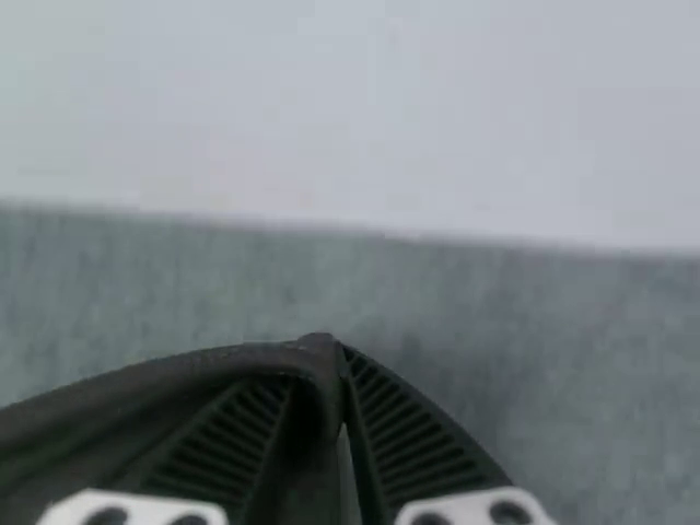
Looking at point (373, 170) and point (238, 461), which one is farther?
point (373, 170)

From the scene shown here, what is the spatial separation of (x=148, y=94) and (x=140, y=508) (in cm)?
27.8

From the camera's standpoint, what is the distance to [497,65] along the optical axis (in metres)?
0.289

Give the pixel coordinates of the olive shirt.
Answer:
(143, 393)

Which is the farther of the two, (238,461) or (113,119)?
(113,119)

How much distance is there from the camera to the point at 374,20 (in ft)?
0.917

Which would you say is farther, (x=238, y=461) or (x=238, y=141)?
(x=238, y=141)

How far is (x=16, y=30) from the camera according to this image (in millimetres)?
283

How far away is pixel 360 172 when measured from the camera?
31.0 centimetres

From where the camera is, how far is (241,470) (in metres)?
0.086

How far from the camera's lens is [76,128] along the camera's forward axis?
11.67 inches

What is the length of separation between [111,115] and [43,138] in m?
0.043

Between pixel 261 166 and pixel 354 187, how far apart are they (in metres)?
0.059

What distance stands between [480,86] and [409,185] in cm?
7.1

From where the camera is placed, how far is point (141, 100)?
29.6 cm

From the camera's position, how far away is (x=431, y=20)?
0.916 feet

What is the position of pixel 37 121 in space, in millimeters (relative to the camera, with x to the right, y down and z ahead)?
(-192, -84, 294)

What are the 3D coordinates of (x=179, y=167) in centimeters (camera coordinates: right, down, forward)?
(-11.1, -5.9, 30.5)
